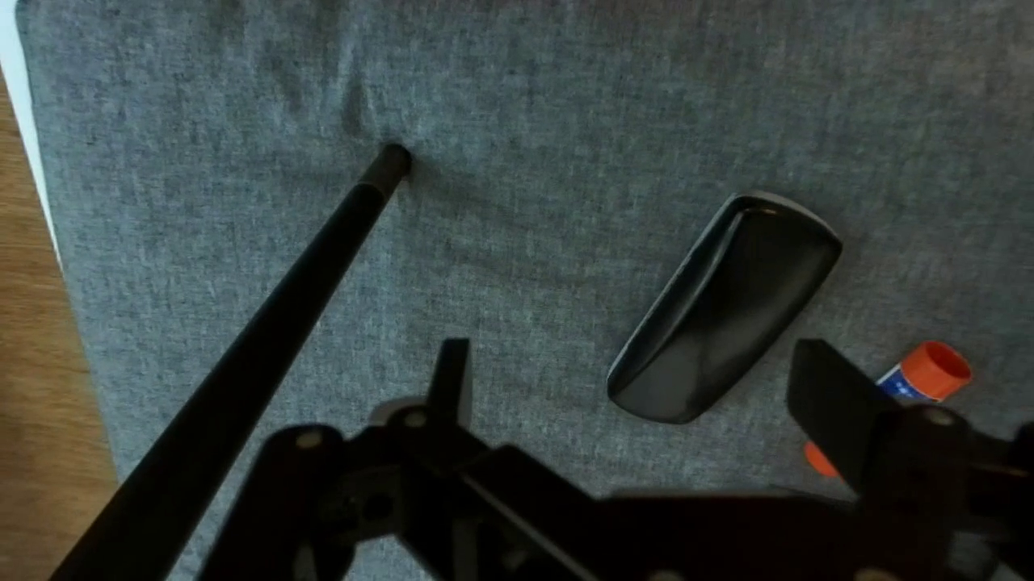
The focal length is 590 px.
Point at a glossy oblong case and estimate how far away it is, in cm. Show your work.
Location: (723, 314)
Endpoints: (646, 419), (800, 205)
Size in pixels = √((800 − 646)² + (419 − 205)²) = 264 px
Physical size ≈ 15.1 cm
Distance = focal length × physical size / size in pixels = 590 × 15.1 / 264 = 33.7 cm
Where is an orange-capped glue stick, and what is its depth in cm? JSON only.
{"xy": [929, 375], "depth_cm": 30.3}
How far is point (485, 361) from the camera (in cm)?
37.9
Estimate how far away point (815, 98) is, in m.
0.285
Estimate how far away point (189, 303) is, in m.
0.402
